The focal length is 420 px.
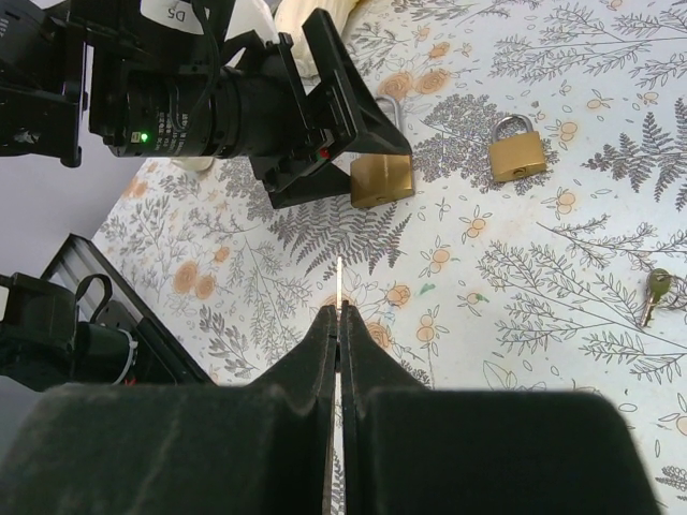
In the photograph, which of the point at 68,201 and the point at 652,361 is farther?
the point at 68,201

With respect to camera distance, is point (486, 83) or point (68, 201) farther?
point (68, 201)

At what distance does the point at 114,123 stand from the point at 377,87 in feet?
0.92

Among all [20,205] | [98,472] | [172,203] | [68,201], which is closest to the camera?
[98,472]

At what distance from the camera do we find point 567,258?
0.27 meters

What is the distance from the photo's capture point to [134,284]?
1.719ft

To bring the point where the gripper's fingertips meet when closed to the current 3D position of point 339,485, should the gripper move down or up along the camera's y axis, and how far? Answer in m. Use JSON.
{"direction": "down", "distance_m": 0.039}

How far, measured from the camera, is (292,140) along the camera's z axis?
29.2cm

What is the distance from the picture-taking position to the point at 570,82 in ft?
1.05

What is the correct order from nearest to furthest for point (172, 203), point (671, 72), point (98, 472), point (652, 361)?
1. point (98, 472)
2. point (652, 361)
3. point (671, 72)
4. point (172, 203)

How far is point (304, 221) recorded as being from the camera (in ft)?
1.35

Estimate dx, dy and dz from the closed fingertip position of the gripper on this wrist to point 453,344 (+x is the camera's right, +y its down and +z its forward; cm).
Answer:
(7.7, 3.8, 14.1)

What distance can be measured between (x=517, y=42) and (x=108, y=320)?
53.2 centimetres

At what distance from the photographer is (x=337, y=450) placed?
94 mm

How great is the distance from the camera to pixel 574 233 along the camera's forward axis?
277 mm

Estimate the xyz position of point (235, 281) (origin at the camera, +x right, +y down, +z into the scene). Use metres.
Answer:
(-0.110, 0.020, 0.430)

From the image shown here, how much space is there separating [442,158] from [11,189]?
0.60m

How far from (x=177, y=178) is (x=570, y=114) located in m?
0.47

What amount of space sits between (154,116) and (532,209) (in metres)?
0.25

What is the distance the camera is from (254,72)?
0.936ft

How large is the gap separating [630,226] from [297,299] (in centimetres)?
25.5

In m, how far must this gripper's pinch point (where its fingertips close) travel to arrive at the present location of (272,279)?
0.26

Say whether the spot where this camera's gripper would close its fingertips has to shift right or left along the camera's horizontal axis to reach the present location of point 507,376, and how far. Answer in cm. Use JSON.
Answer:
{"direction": "right", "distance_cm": 10.4}

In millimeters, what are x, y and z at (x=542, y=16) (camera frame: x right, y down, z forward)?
(172, -212, 360)

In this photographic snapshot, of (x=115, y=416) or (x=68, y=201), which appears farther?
(x=68, y=201)

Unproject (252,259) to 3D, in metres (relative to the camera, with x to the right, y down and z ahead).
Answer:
(-0.093, -0.003, 0.429)

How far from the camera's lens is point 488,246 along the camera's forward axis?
304mm
